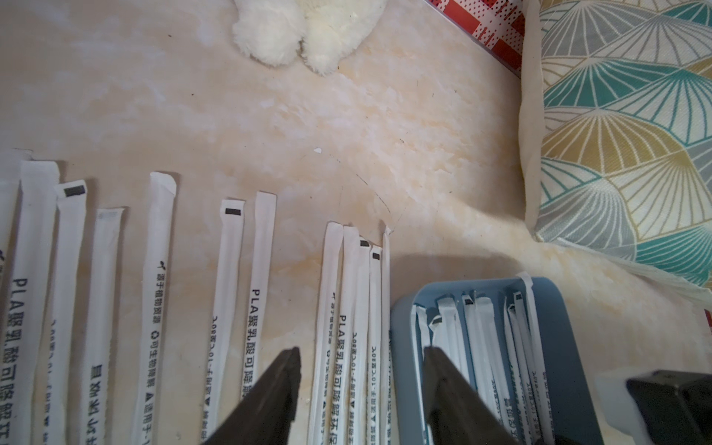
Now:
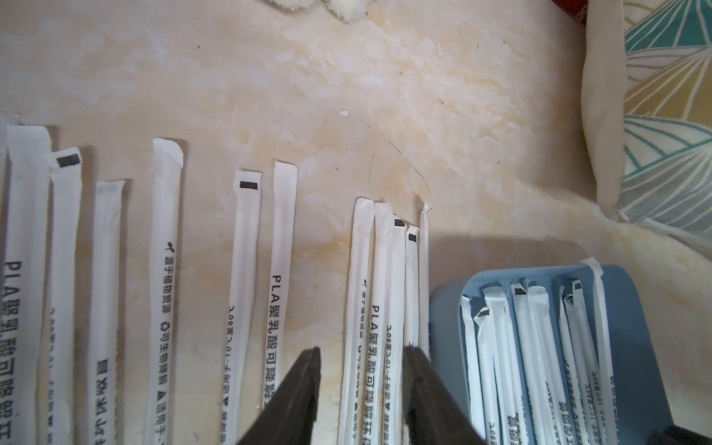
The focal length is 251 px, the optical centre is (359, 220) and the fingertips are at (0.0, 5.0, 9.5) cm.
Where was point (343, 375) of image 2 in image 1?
[313, 377]
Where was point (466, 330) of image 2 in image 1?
[422, 336]
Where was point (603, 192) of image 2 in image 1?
[528, 217]
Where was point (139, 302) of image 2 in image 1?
[132, 315]
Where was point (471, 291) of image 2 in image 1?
[428, 302]
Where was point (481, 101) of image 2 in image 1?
[435, 140]
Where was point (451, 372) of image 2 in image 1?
[407, 374]
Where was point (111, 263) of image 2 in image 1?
[108, 280]
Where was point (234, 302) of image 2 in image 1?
[217, 313]
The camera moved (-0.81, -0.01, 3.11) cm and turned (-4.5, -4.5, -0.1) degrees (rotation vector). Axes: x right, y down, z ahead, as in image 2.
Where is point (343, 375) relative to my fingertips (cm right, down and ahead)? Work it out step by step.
Same point in image 1: (313, 377)
Lens distortion: small
With the camera's turn undone = (313, 377) rotated by (4.5, 4.5, 0.1) degrees = (334, 349)
Disparity in y = 349 − 375 = -26 px
Pixels from centre = 349 − 220 = 129 px
Depth = (focal length × move down − pixels from centre × move ahead) ÷ disparity = (251 × (-0.01) − 129 × 3.11) ÷ (-26) = (-2.51 − 401.19) ÷ (-26) = -403.7 ÷ (-26) = 15.5 cm
Right of the camera ≈ -1.0 cm
Down from the camera ≈ 9.0 cm
From the fingertips = (right, down, depth) − fingertips = (-1.0, 9.0, 15.5) − (0.0, 5.0, 9.5) = (-1.0, 4.0, 6.0) cm
Is that point where the fingertips would close? no
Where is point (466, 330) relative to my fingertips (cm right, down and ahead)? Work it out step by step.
Same point in image 1: (422, 336)
Lens distortion: small
With the camera's turn undone = (422, 336) rotated by (4.5, 4.5, 0.1) degrees = (441, 315)
Disparity in x = 441 − 466 = -25 px
Pixels from centre = 441 − 359 = 82 px
Depth = (focal length × move right − pixels from centre × move ahead) ÷ disparity = (251 × (-0.81) − 82 × 3.11) ÷ (-25) = (-203.31 − 255.02) ÷ (-25) = -458.33 ÷ (-25) = 18.3 cm
Right of the camera ≈ 7.8 cm
Down from the camera ≈ 7.5 cm
From the fingertips = (right, down, depth) − fingertips = (7.8, 7.5, 18.3) − (0.0, 5.0, 9.5) = (7.8, 2.5, 8.8) cm
Is that point where the fingertips would close? no
